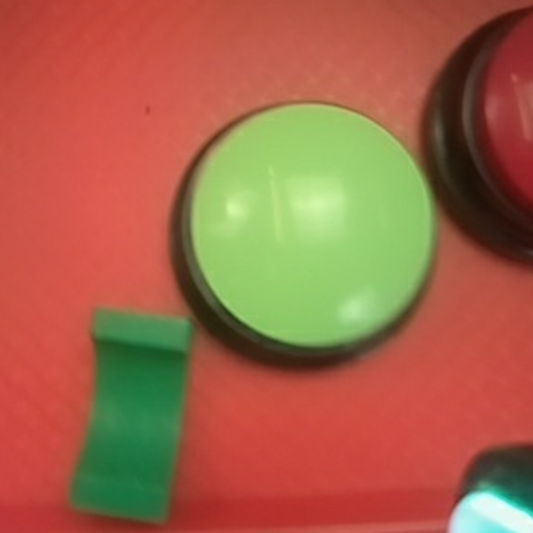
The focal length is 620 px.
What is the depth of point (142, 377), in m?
0.205
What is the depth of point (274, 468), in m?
0.221
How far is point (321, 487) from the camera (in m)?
0.221
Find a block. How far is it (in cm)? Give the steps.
Position in the image: (131, 414)
Edges: (118, 517), (146, 314)
Span in the image = √((146 - 118)² + (517 - 314)²) = 205 px
Actual span ≈ 6.4 cm
Distance = focal length · actual span / span in the image = 620 · 6.4 / 205 = 19.4 cm
